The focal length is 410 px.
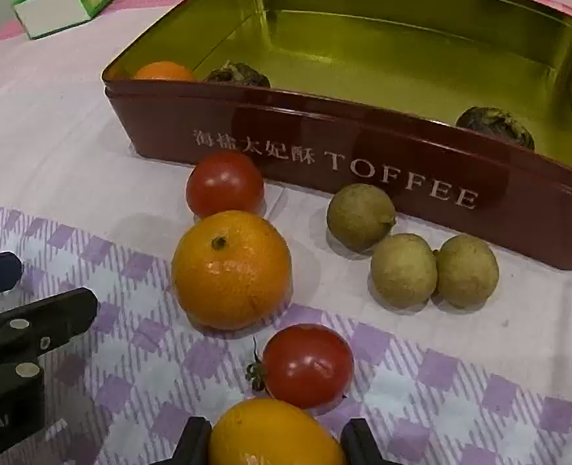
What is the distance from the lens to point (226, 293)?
12.7 cm

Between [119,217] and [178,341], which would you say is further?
[119,217]

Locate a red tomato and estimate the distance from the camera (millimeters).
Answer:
(306, 366), 113 millimeters

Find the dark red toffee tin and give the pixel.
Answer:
(344, 155)

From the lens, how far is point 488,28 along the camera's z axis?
0.233 meters

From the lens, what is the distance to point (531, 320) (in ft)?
0.441

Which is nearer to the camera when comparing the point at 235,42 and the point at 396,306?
the point at 396,306

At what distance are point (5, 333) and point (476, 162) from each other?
0.529 ft

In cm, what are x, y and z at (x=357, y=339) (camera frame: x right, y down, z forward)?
(2.5, 3.7, 13.7)

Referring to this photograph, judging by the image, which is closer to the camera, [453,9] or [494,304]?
[494,304]

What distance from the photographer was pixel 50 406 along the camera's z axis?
0.134m

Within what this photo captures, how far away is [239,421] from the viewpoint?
0.096m

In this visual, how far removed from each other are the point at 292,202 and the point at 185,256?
60 mm

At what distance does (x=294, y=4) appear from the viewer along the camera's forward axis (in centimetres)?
28.1

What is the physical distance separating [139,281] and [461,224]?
135mm

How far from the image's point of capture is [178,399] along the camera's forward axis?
0.132m

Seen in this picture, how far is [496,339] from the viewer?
13.2 centimetres

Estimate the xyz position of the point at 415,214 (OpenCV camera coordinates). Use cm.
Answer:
(5.4, -0.9, 16.5)

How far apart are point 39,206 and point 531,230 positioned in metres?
0.242

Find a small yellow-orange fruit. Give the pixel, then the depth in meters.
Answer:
(277, 462), 0.086 meters
